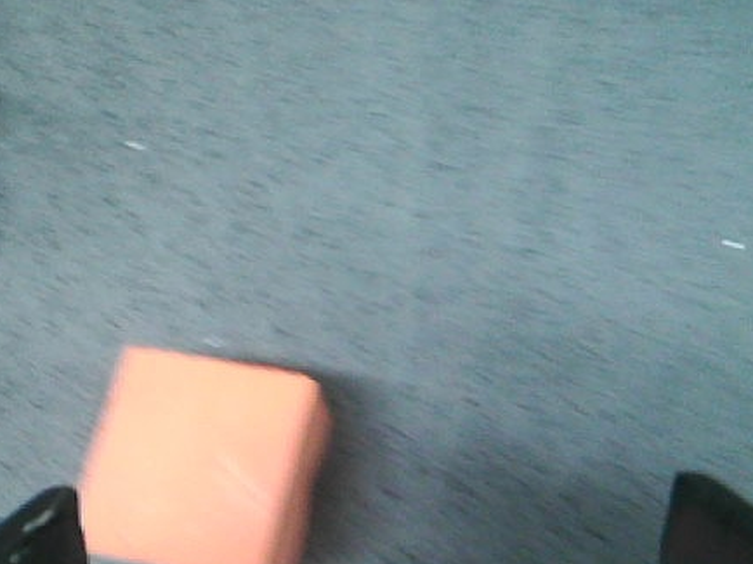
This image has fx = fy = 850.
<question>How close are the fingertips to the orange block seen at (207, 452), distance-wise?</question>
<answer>Distance is 14.6 cm.</answer>
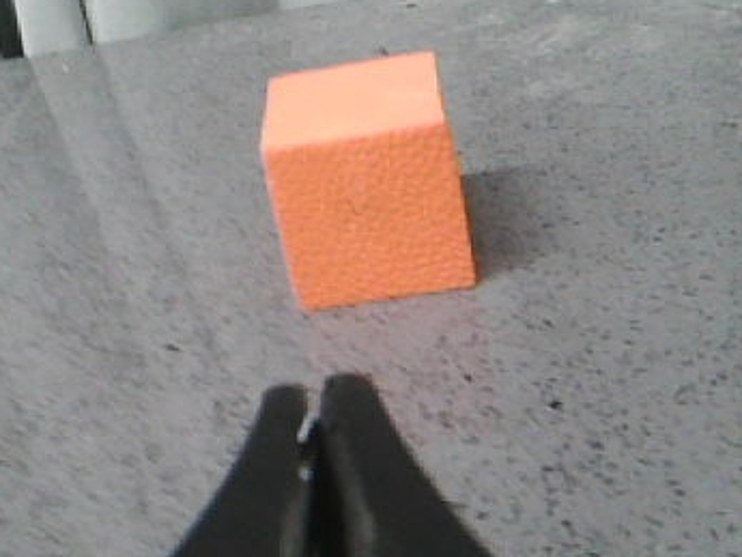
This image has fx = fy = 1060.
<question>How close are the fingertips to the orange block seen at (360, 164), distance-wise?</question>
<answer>Distance is 21.4 cm.</answer>
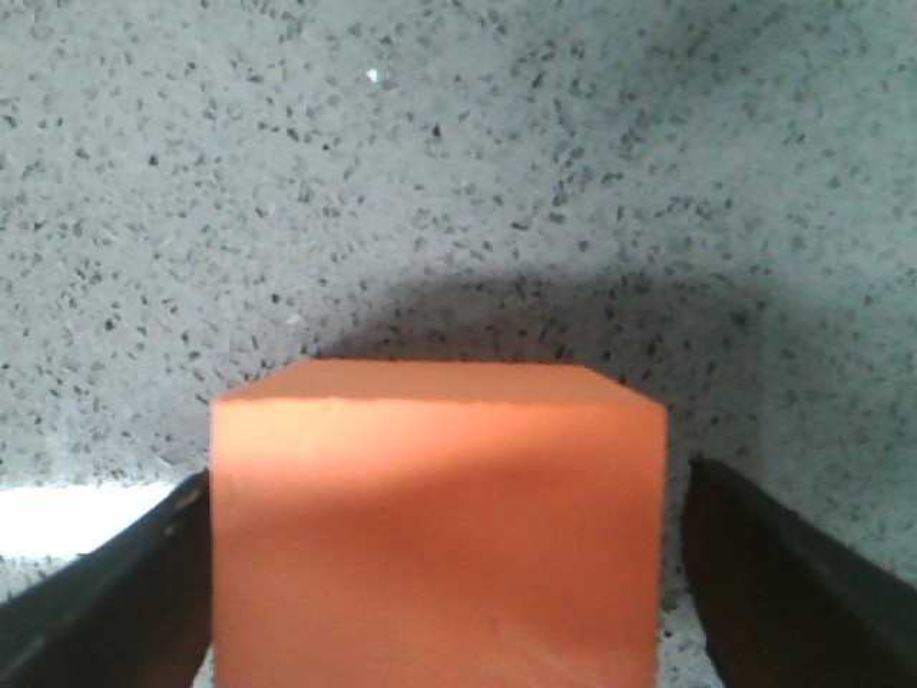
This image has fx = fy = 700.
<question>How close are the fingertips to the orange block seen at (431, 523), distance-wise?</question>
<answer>Distance is 2.6 cm.</answer>
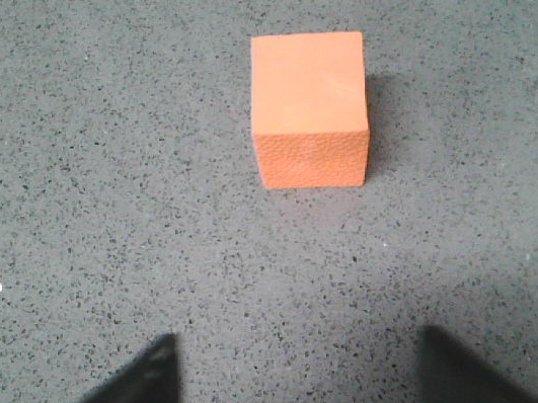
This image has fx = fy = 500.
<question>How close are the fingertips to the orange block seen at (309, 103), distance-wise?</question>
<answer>Distance is 16.7 cm.</answer>
